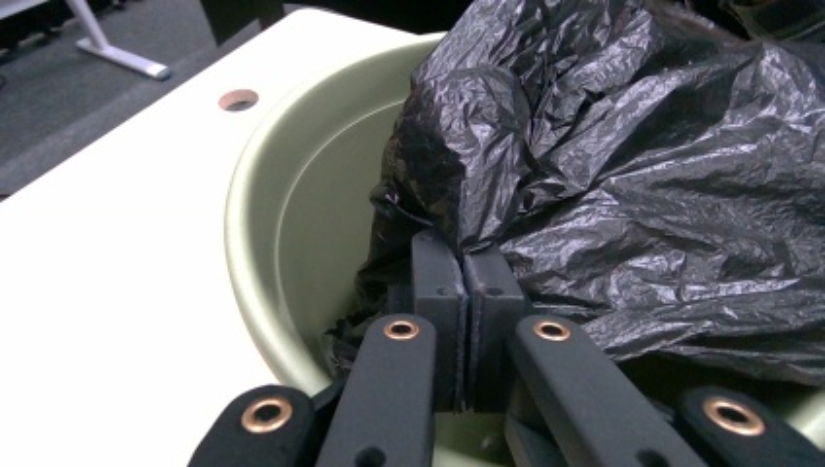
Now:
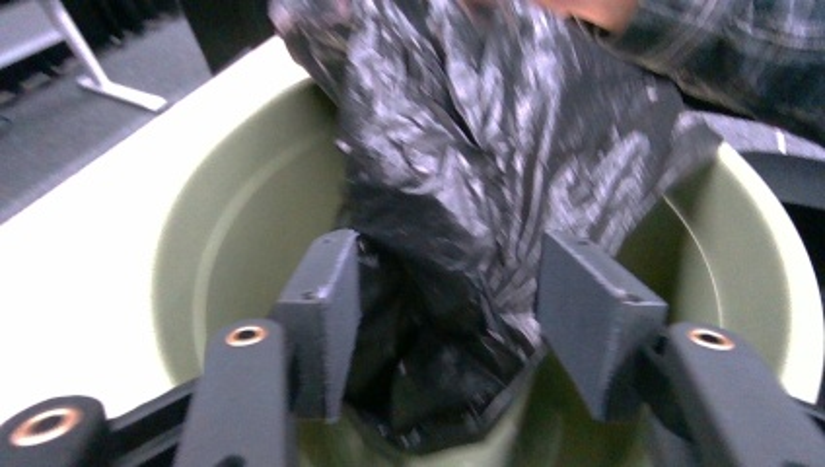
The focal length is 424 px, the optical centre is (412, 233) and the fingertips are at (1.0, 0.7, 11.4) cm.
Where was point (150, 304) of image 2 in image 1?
[248, 256]
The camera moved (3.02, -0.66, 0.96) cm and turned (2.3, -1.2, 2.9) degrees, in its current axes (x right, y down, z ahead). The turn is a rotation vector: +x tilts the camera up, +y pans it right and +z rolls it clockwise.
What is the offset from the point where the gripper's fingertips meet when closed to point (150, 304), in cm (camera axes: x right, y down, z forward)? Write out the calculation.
Match in image 1: (248, 256)
Lens distortion: small
With the camera's turn undone = (248, 256) rotated by (-2.3, 1.2, -2.9) degrees = (259, 281)
Shift in x = 259 − 150 = 109 px
Pixels from centre = 259 − 412 = -153 px
Depth = (focal length × move right − pixels from centre × move ahead) ÷ shift = (424 × 3.02 − (-153) × 0.96) ÷ 109 = (1280.48 − (-146.88)) ÷ 109 = 1427.36 ÷ 109 = 13.1 cm
Right of the camera = (x − centre x) × depth ÷ focal length = (150 − 412) × 13.1 ÷ 424 = -8.1 cm
Down from the camera = (y − centre y) × depth ÷ focal length = (304 − 233) × 13.1 ÷ 424 = 2.2 cm
Offset = (right, down, depth) − fingertips = (-8.1, 2.2, 13.1) − (1.0, 0.7, 11.4) = (-9.1, 1.5, 1.7) cm
Between the fingers? no
